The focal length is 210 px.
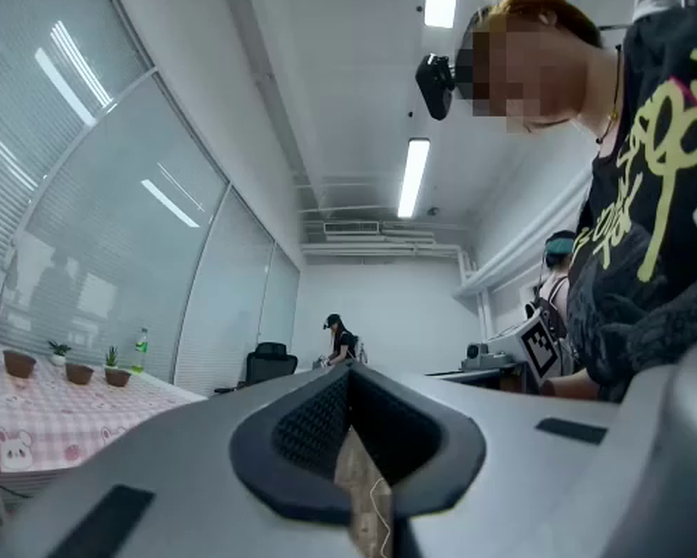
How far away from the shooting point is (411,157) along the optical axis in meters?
1.813

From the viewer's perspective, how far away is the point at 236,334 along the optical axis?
189.6 centimetres

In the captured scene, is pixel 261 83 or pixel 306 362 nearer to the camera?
pixel 261 83

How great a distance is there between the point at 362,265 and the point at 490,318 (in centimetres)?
238.1

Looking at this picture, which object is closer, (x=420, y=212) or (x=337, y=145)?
(x=337, y=145)

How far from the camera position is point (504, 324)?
274.5 centimetres

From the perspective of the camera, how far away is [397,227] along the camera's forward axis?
140.67 inches

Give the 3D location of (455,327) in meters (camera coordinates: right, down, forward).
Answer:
(1.881, 0.884, 3.534)

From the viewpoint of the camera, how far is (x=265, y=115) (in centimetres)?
198.4

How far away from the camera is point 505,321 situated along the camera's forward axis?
271.6cm

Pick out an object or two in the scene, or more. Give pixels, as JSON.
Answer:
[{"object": "bowls", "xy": [80, 373]}]

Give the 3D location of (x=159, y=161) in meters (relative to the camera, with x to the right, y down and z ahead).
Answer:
(-1.158, -0.684, 0.902)

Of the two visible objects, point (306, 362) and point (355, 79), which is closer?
point (355, 79)

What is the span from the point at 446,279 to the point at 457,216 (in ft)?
3.957

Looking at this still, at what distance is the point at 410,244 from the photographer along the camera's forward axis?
3439 millimetres

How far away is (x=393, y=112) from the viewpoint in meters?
1.903

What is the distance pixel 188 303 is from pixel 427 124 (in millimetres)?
2870

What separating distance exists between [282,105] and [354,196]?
1729 mm
